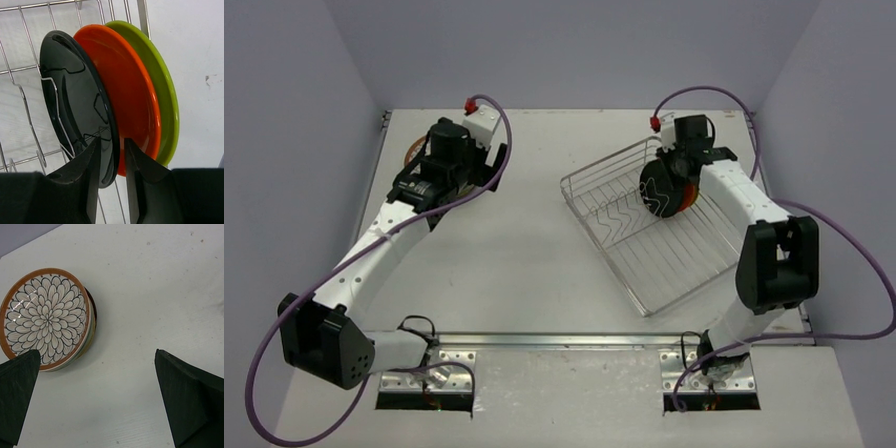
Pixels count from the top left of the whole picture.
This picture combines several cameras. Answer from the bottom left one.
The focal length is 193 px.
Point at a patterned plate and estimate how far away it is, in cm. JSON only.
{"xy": [46, 317], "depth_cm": 39.6}
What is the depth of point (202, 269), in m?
0.378
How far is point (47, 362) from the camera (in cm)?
36.2
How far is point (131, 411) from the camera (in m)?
0.367
